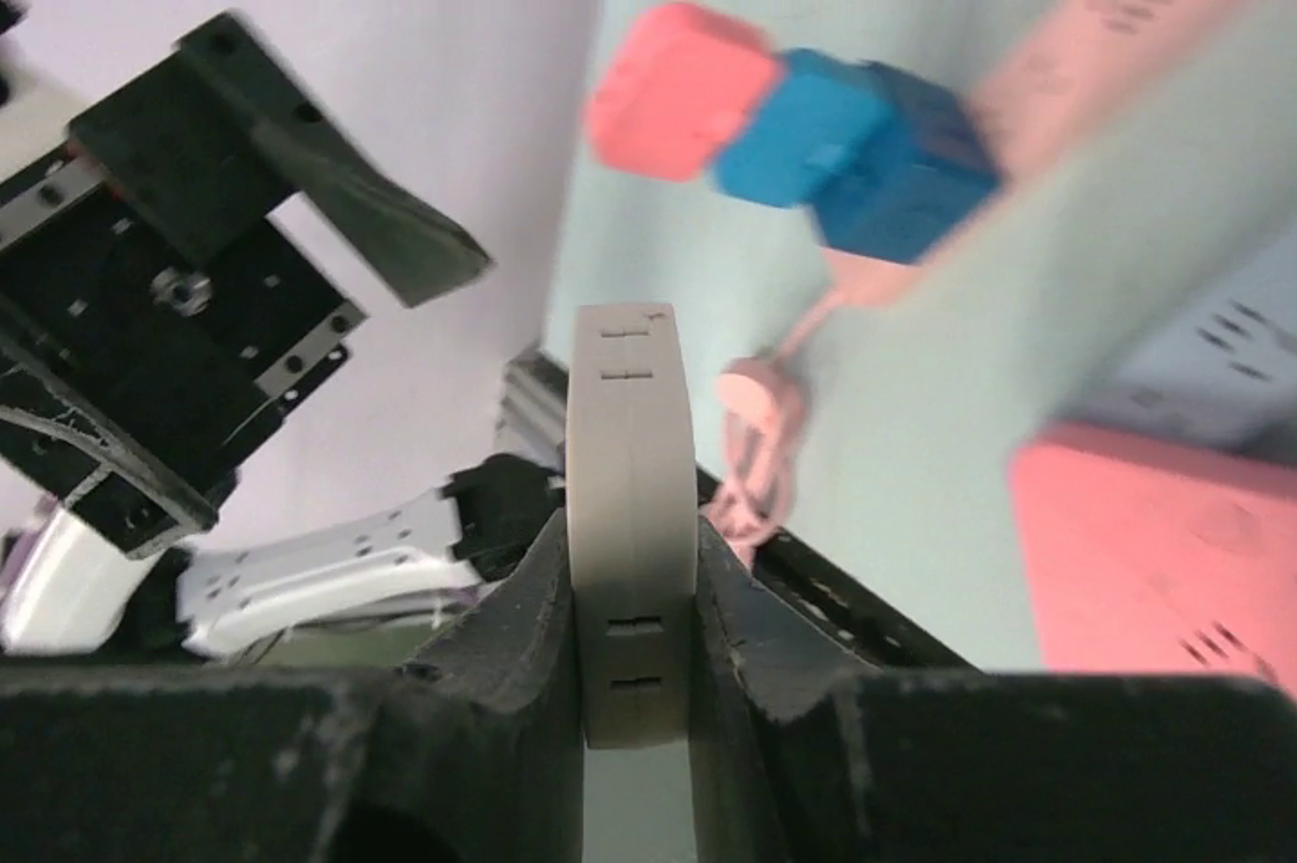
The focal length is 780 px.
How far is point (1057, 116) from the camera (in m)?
0.31
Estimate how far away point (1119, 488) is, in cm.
26.6
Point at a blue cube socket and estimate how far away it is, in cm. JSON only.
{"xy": [920, 179], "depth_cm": 31.4}
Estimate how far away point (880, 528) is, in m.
0.43
